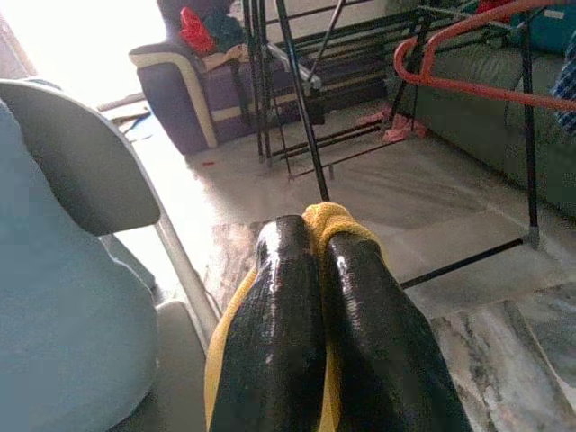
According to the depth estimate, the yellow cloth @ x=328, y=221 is 9.5 cm from the camera.
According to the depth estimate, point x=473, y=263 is 101.0 cm from the camera.
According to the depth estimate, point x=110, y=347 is 36.8 cm from the camera.
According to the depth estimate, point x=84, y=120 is 38.2 cm from the camera.
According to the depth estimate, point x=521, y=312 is 88.0 cm from the camera.
